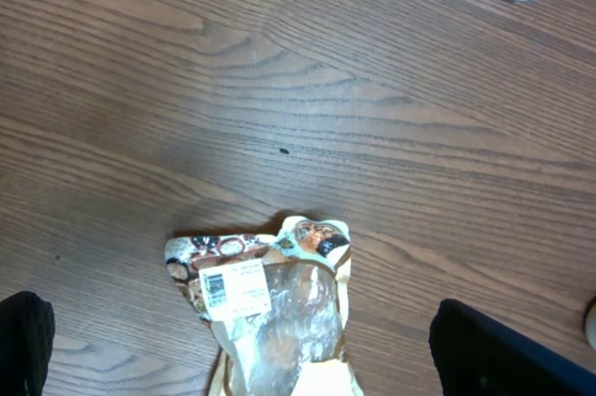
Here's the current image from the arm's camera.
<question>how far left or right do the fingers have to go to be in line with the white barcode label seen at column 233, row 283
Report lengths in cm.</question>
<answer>0.5 centimeters left</answer>
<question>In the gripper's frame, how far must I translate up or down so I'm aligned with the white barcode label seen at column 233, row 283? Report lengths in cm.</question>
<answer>13.7 centimeters down</answer>
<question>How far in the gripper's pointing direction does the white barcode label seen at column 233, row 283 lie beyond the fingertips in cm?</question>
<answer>16.8 centimeters</answer>
